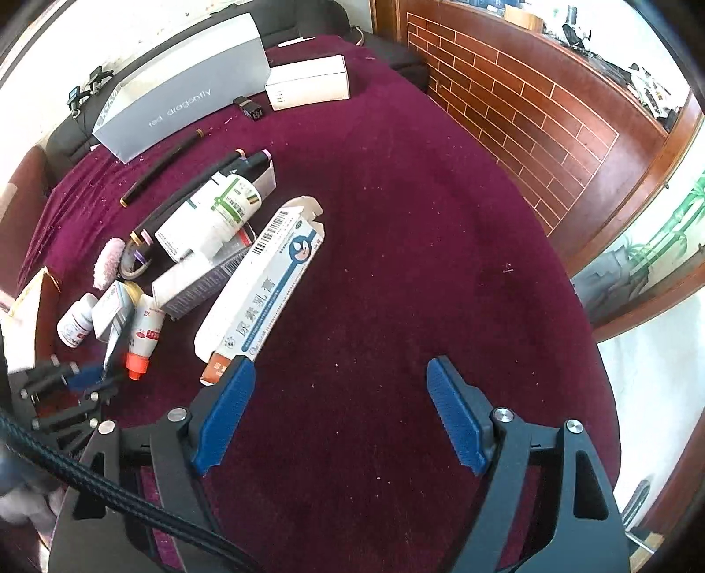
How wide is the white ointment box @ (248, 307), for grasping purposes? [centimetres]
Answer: 4.1 centimetres
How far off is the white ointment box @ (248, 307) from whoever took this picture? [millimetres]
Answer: 170 millimetres
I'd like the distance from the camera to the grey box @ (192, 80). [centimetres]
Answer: 24.7 centimetres
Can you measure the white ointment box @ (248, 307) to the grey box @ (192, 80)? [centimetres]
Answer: 33.9 centimetres
